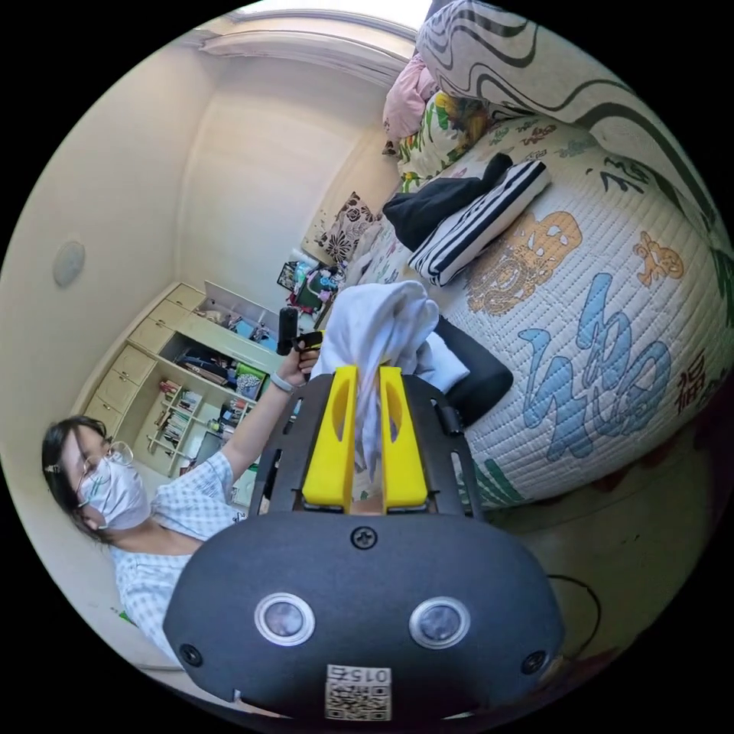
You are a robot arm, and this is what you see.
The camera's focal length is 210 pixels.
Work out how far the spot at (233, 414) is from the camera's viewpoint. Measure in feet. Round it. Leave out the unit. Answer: 8
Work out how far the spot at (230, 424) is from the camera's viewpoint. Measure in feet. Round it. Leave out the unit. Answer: 7
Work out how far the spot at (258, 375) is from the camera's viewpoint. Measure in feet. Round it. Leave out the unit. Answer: 9
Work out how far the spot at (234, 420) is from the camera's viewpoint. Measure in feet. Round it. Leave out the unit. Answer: 8
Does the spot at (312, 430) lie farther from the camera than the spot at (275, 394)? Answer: No.
